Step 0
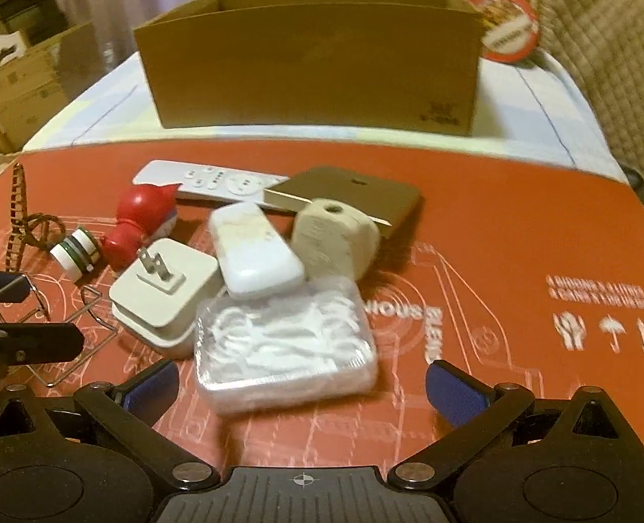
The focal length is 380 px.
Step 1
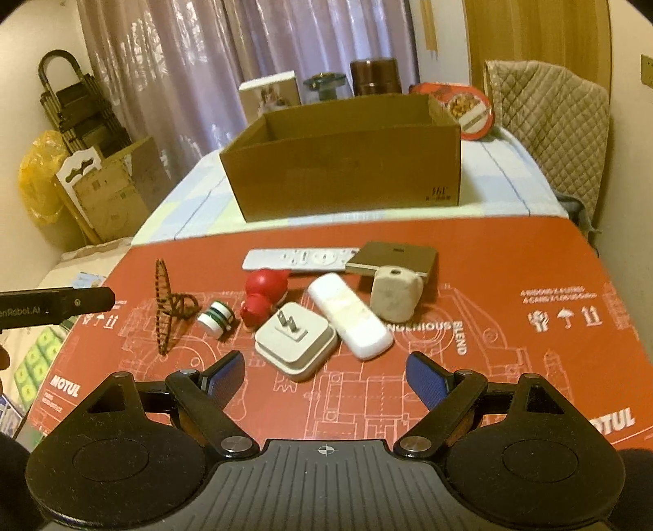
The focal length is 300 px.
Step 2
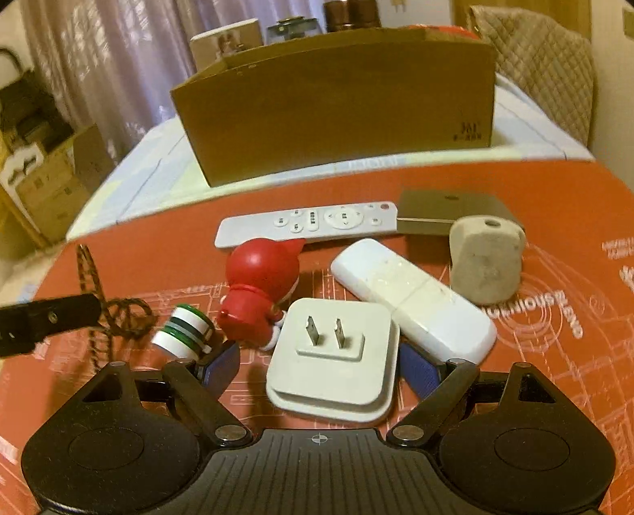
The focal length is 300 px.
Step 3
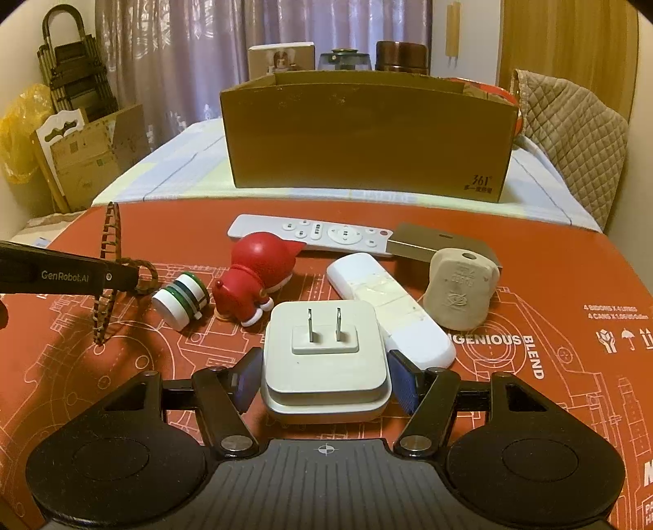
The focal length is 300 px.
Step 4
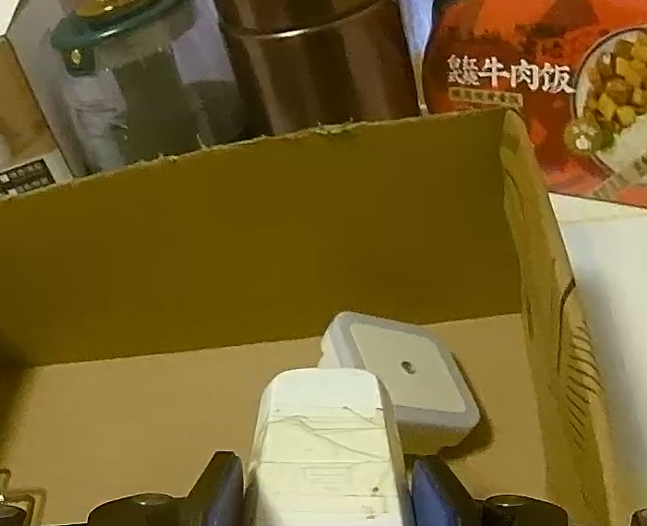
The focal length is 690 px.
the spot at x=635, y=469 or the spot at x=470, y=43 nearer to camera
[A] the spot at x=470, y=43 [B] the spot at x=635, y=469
B
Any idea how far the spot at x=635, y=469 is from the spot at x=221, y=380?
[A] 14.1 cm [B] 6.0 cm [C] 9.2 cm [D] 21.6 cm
D
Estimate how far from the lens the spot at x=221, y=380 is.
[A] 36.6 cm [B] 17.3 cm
A
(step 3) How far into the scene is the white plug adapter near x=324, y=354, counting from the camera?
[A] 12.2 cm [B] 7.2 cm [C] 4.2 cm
A
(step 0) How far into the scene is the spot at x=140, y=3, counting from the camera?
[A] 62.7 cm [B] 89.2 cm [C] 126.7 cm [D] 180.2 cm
C
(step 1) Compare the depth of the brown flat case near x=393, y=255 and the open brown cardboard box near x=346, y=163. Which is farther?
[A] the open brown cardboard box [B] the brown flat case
A
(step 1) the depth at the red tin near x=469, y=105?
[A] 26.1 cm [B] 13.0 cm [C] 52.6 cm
C
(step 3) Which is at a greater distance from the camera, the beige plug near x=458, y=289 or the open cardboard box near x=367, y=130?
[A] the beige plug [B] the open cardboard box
B
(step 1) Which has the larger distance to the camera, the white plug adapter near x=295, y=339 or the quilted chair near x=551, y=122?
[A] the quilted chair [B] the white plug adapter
A
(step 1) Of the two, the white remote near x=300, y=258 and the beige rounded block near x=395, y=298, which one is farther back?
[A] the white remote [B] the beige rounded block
A
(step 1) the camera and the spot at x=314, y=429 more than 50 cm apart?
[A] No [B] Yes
A
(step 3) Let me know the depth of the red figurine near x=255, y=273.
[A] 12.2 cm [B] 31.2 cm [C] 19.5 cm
C
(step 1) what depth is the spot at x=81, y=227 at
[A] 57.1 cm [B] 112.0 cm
B
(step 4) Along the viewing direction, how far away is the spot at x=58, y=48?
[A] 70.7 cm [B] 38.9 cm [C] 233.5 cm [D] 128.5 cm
B
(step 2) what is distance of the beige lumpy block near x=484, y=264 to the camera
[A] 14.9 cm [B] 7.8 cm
A
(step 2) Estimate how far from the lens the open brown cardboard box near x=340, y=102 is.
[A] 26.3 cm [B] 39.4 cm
A
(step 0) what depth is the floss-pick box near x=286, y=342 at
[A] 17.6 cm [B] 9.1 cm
A
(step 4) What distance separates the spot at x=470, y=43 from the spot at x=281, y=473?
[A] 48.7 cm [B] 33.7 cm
B
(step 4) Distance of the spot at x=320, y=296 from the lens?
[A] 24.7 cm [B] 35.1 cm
B
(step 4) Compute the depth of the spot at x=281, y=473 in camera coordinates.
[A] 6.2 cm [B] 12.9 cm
B
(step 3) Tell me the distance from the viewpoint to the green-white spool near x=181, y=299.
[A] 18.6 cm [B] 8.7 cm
A
